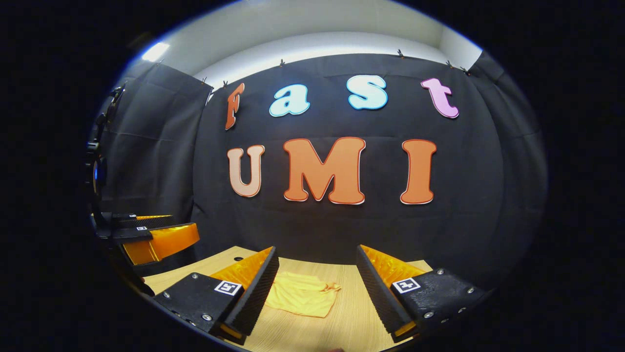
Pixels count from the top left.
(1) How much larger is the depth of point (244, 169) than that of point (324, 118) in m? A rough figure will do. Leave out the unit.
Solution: 0.13
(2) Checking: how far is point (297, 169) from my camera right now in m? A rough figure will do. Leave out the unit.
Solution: 0.67
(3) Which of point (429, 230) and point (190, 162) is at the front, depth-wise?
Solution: point (429, 230)
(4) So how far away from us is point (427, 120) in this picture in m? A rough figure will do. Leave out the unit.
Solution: 0.51
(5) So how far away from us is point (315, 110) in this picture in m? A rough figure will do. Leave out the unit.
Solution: 0.64
